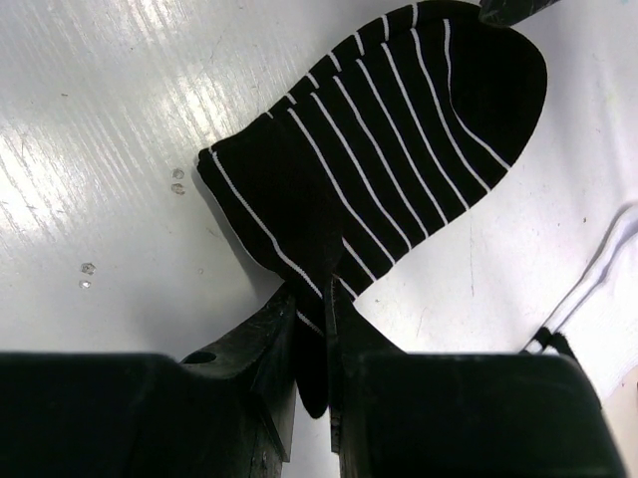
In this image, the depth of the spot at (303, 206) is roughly 14.7 centimetres.
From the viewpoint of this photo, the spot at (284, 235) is 14.4 centimetres away.
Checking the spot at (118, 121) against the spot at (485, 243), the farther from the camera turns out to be the spot at (485, 243).
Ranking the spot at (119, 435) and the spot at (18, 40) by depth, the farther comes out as the spot at (18, 40).
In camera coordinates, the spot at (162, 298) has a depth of 13.9 centimetres.
